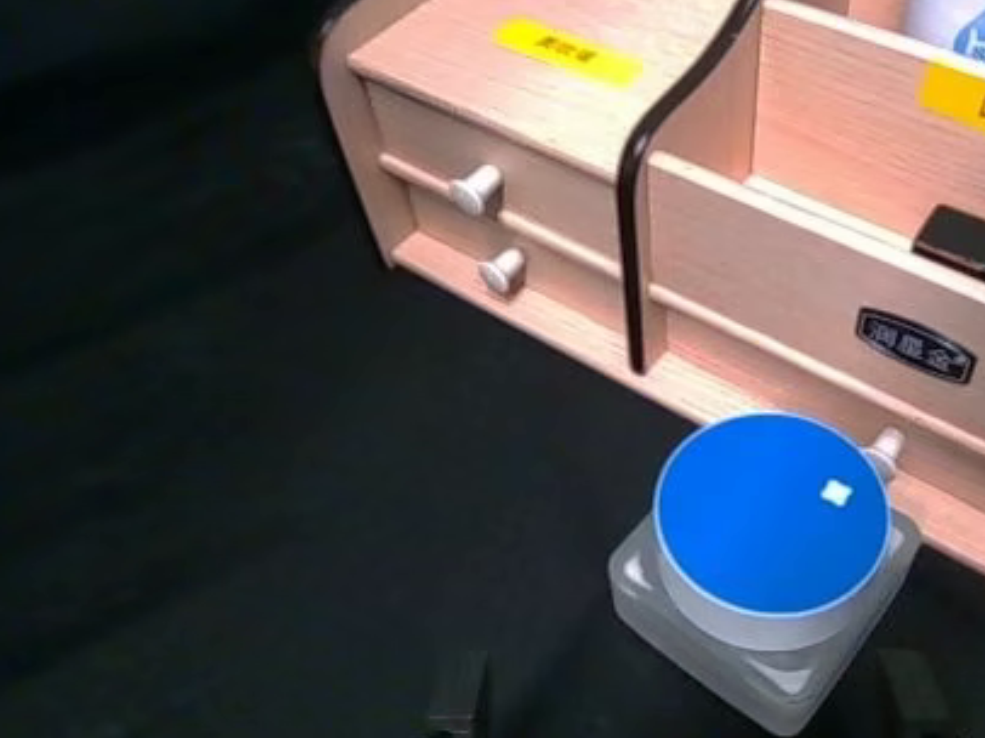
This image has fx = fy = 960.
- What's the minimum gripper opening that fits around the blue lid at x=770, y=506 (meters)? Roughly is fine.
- 0.05m.
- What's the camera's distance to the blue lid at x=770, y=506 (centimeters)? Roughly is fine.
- 22cm.
